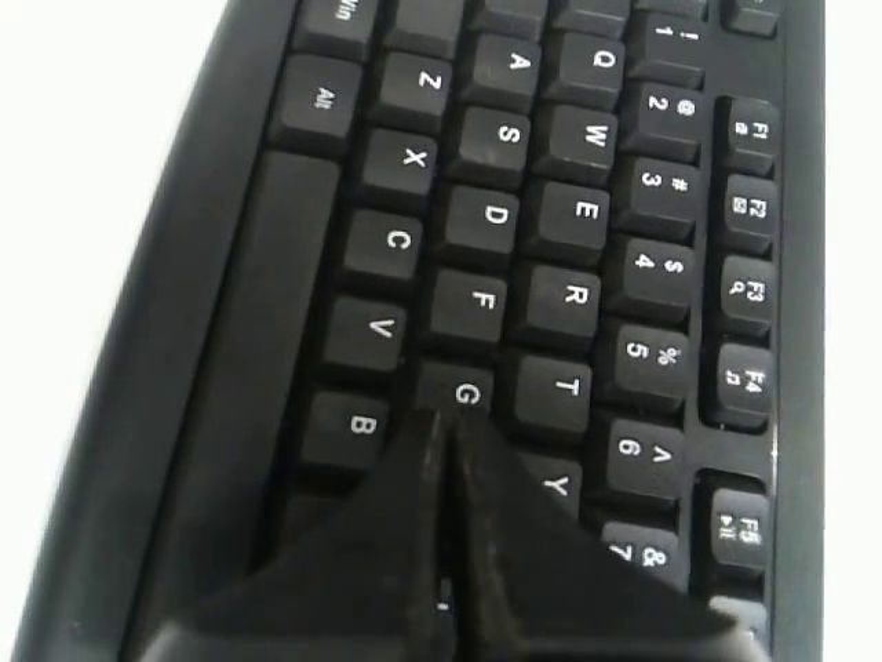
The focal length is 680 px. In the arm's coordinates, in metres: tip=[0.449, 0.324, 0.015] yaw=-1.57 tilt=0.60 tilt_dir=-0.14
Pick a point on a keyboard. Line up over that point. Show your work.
Keyboard: at (495, 215)
Where the gripper would land: (445, 492)
Error right in the image ≈ 0.009 m
Error up in the image ≈ 0.055 m
Image right, in the arm's axes = (cos(yaw), sin(yaw)) = (cos(-1.57), sin(-1.57)) = (0.001, -1.000)
Image up, in the arm's axes = (-sin(yaw), cos(yaw)) = (1.000, 0.001)
Move = error right · image right + error up · image up = 0.009 · (0.001, -1.000) + 0.055 · (1.000, 0.001) = (0.055, -0.009) m
New position = tip + move = (0.449, 0.324) + (0.055, -0.009) = (0.504, 0.315) m
Distance to move = √(0.055² + (-0.009)²) = 0.056 m
Lined up before moving (within 0.02 m)? 0.056 ≥ 0.02, so no
